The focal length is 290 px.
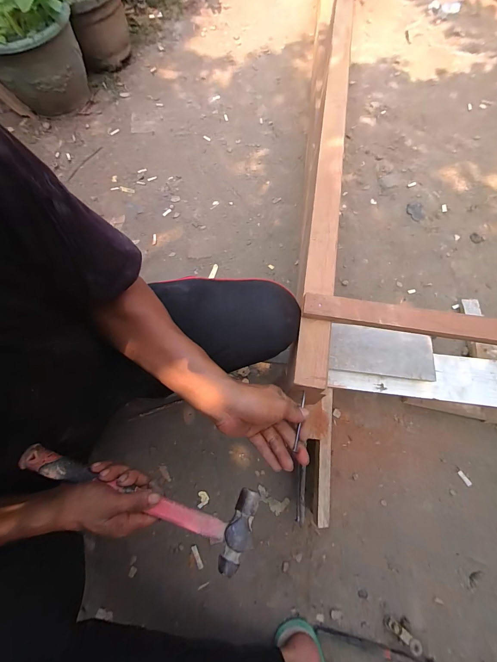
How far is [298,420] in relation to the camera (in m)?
0.396

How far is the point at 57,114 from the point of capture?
1023mm

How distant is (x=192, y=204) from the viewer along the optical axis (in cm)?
91.3

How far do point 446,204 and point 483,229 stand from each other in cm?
12.4

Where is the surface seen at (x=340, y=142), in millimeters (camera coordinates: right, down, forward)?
(184, -376, 578)

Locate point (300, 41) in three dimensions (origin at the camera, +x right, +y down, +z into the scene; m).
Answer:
(0.216, -1.200, 1.199)

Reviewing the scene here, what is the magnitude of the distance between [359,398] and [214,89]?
48.64 inches

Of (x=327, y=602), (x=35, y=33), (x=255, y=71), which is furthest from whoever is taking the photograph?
(x=255, y=71)

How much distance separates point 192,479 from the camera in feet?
2.108

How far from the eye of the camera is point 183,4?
4.249 ft

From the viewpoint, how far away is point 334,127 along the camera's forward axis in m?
0.593

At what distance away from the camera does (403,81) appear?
43.02 inches

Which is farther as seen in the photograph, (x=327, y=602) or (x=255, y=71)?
(x=255, y=71)

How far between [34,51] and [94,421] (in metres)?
1.109

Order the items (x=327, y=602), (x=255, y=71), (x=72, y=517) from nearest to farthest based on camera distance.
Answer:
(x=72, y=517) < (x=327, y=602) < (x=255, y=71)

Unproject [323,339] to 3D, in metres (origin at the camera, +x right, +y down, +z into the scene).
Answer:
(0.111, 0.012, 0.429)

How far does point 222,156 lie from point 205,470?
3.183 feet

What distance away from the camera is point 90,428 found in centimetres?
44.4

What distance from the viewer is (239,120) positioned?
1.049 meters

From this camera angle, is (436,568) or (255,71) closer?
(436,568)

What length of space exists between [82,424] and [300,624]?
21.23 inches

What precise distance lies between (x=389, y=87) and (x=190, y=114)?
29.55 inches

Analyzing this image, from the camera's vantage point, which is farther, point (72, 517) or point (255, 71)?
point (255, 71)
